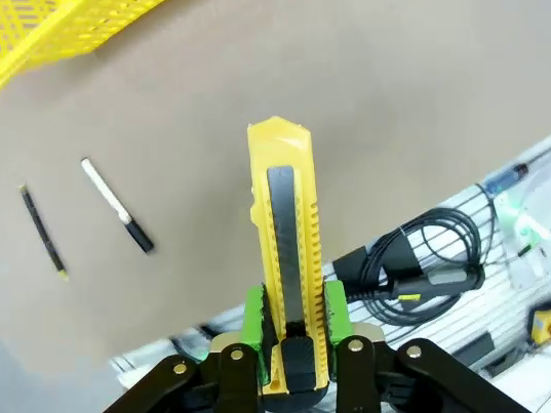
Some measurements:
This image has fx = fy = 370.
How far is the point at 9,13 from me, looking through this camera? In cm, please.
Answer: 25.0 centimeters
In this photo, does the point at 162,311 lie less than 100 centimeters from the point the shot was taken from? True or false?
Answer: true
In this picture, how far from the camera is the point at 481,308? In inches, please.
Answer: 25.9 inches
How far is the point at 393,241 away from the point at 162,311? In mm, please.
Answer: 368 millimeters
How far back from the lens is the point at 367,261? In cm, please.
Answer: 59.3 centimeters
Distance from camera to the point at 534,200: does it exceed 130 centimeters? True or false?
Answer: false
